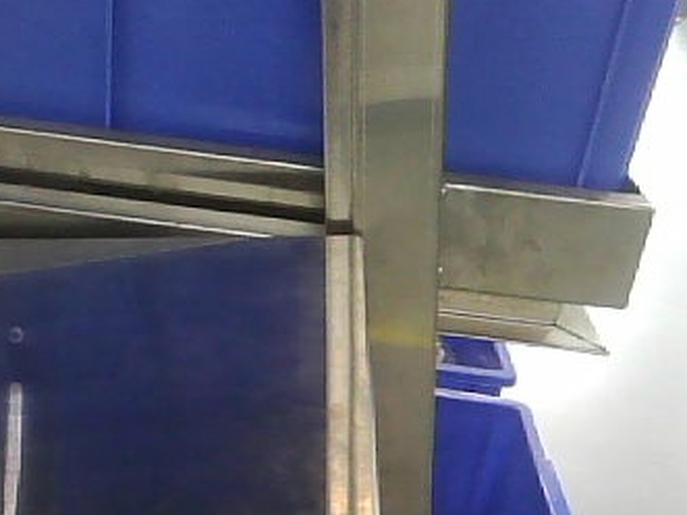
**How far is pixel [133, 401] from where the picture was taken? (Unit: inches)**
16.1 in

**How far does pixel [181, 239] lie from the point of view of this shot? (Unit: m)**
0.591 m

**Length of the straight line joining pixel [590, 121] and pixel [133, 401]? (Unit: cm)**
35.6 cm

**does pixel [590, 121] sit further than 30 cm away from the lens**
yes

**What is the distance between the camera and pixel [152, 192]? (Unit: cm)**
59.5 cm

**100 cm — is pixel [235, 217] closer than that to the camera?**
yes

